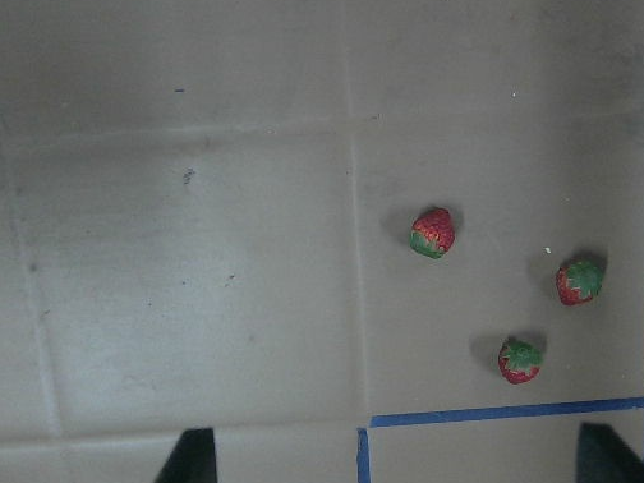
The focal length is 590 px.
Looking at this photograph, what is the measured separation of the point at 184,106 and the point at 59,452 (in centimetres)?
30.0

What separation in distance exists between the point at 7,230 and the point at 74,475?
0.686 feet

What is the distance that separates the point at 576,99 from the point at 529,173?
0.206 feet

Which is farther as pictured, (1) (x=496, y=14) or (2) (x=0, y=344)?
(2) (x=0, y=344)

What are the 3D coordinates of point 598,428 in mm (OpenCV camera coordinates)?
(65, 44, 137)

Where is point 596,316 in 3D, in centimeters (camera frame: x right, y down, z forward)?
(21.7, 5.9, 46.2)

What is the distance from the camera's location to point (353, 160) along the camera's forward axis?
0.438 metres

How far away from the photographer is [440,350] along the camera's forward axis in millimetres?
471

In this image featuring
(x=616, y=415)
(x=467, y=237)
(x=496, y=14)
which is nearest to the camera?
(x=496, y=14)

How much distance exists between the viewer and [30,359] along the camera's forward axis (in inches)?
18.85

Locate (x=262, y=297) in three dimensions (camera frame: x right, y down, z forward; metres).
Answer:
(-0.046, 0.043, 0.463)

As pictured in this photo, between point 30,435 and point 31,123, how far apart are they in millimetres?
250

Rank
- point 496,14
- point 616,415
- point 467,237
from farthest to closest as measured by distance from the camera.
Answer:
point 616,415 > point 467,237 > point 496,14

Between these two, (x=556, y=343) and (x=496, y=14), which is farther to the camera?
(x=556, y=343)

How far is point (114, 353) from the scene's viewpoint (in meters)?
0.476

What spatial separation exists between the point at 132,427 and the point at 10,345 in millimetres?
114

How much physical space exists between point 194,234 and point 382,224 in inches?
5.59

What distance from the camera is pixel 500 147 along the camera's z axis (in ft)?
1.421

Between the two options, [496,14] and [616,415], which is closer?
[496,14]

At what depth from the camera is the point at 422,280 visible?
0.458 m

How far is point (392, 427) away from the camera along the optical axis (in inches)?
19.17

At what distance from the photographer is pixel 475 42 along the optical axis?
1.365ft

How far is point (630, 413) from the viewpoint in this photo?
1.580ft
